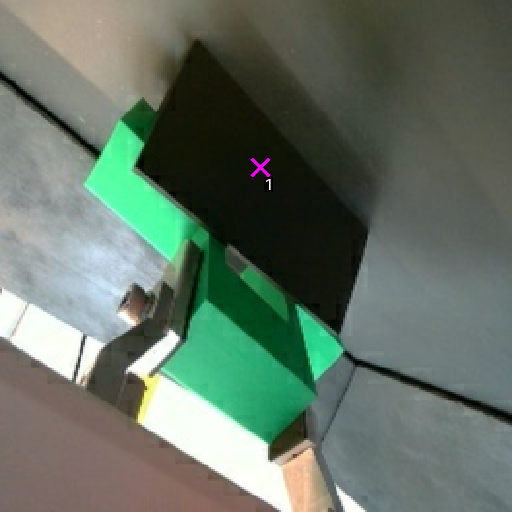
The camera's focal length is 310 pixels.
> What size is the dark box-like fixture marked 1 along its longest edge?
approximately 117 millimeters
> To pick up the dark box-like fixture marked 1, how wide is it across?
approximately 51 millimeters
